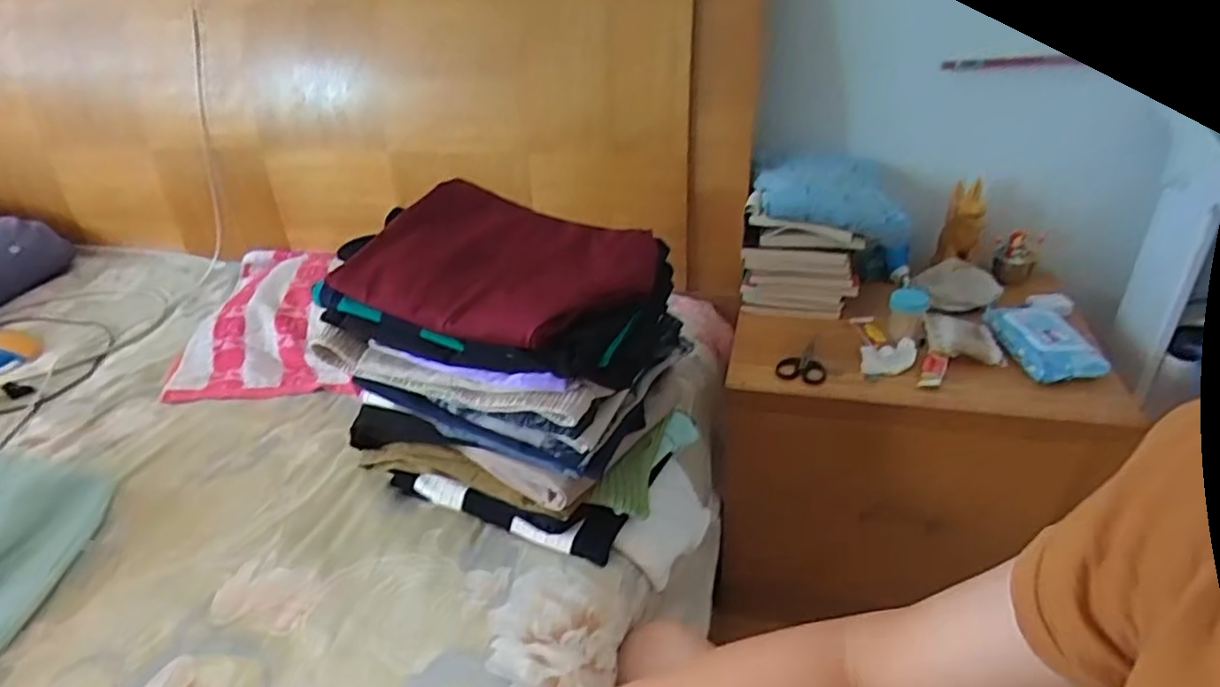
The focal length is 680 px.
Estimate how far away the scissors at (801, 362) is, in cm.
92.9
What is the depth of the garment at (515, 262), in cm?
68.5
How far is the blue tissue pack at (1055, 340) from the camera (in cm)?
89.6
